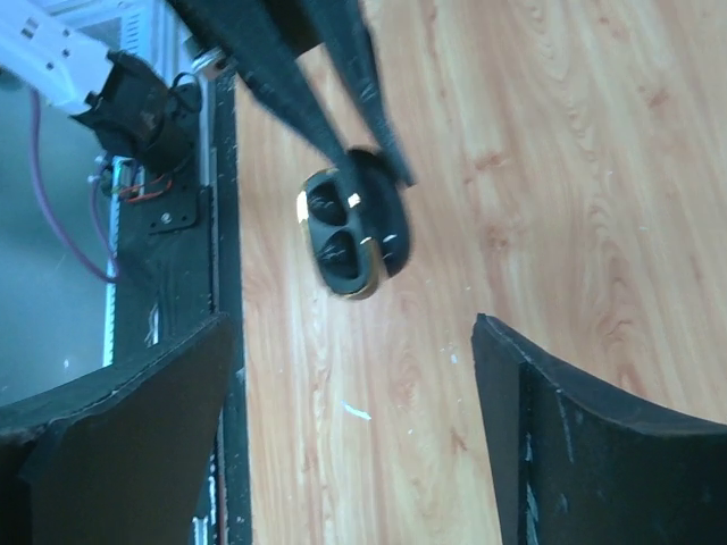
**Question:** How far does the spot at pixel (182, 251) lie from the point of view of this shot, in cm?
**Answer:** 56.1cm

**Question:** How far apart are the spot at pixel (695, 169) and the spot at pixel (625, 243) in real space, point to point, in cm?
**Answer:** 10.3cm

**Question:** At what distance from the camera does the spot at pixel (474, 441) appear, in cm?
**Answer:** 44.1cm

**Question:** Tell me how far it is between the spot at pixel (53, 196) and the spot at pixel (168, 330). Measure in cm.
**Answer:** 26.1cm

